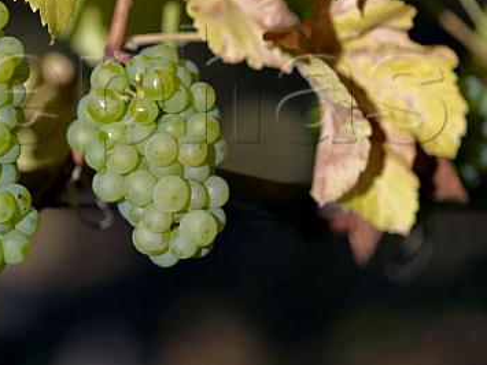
grip width for the green grape skin seen at (199,227): 15mm
depth order the vine leaf seen at (391,95) vs the green grape skin seen at (199,227) - farther: The vine leaf
